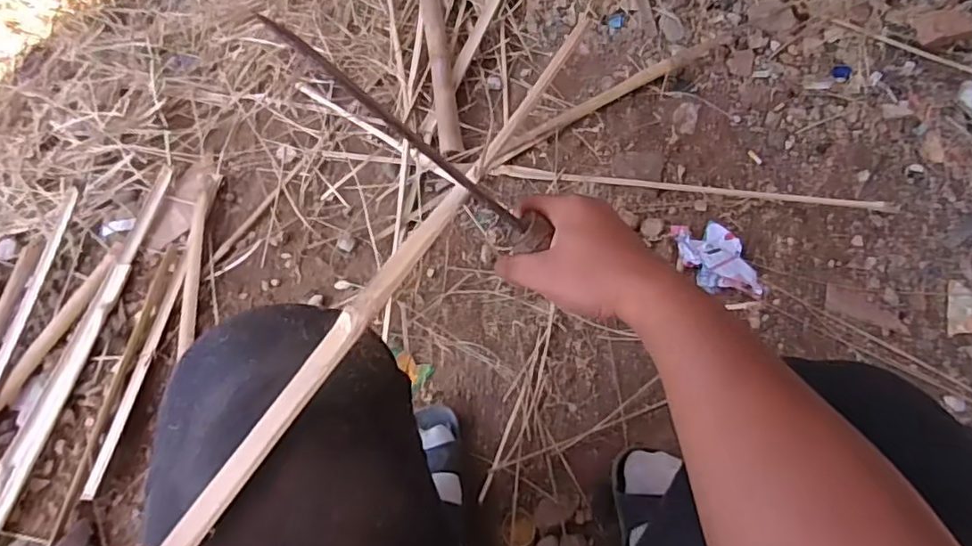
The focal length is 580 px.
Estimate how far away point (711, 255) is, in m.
0.820
